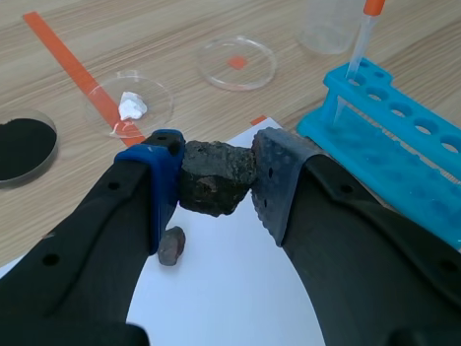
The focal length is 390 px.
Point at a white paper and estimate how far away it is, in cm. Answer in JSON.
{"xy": [230, 312], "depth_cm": 26.6}
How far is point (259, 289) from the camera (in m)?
0.277
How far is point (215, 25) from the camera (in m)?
0.501
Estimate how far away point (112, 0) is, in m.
0.533
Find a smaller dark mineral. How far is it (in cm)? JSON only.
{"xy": [172, 242], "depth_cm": 27.8}
